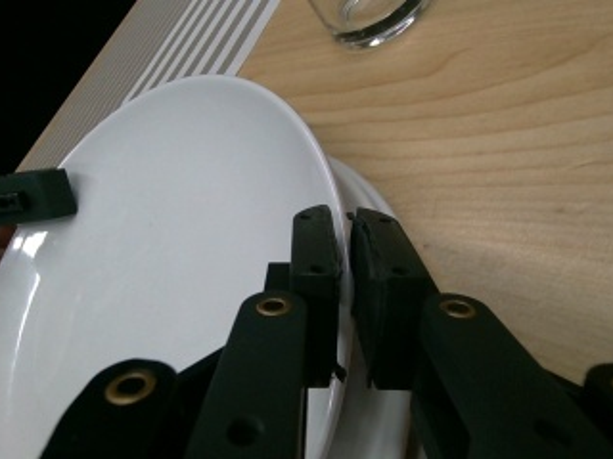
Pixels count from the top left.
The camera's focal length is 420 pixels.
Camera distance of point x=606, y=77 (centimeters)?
I'd estimate 13.3 centimeters.

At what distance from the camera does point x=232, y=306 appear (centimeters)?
Roughly 16.0 centimeters from the viewpoint.

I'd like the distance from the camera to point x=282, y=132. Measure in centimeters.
The depth is 15.6 centimeters.

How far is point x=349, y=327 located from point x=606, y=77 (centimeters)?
About 11.9 centimeters, straight-line.

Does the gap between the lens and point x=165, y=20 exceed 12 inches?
yep

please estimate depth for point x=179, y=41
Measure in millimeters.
Estimated at 368 millimeters.

